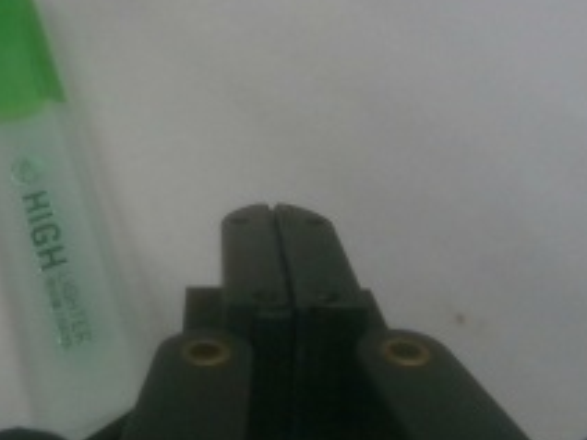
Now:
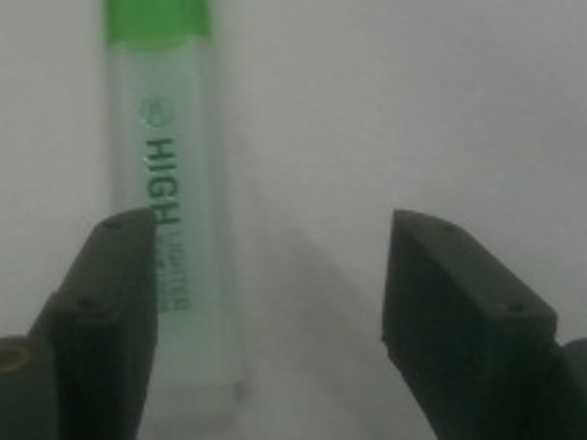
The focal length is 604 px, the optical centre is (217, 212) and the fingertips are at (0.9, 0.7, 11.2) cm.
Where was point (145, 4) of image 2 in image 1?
[0, 80]
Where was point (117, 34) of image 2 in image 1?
out of view
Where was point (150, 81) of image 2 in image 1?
[16, 146]
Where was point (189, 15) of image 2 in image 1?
[43, 86]
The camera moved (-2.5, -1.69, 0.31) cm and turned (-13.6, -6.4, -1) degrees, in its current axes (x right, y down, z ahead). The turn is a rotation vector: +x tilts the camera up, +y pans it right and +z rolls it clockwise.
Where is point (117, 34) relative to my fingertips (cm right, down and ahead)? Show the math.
In image 1: out of view, so can't triangulate
Depth ~ 14.0 cm
Right of the camera = (x - centre x) * depth / focal length = (117 - 217) * 14.0 / 604 = -2.3 cm
Down from the camera = (y - centre y) * depth / focal length = (34 - 212) * 14.0 / 604 = -4.1 cm
Offset = (right, down, depth) - fingertips = (-2.3, -4.1, 14.0) - (0.9, 0.7, 11.2) = (-3.2, -4.8, 2.8) cm
If I closed now, would that point be between the fingertips? no
